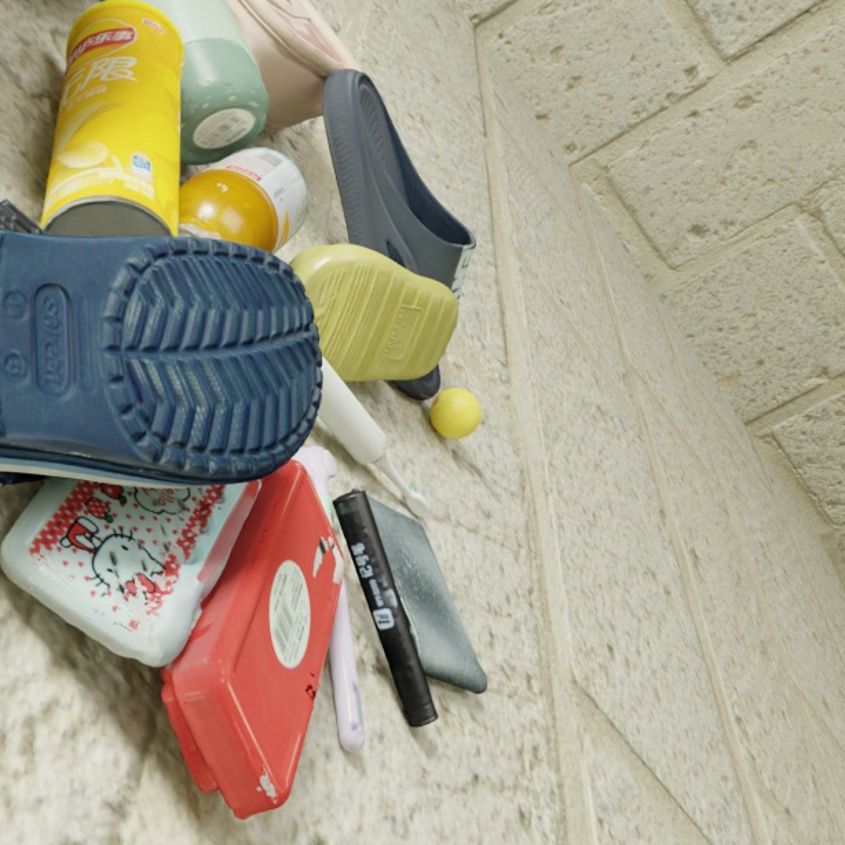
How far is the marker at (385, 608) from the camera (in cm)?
69.5
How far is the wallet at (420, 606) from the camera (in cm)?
77.7
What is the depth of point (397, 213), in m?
0.926
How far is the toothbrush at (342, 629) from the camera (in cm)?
68.0
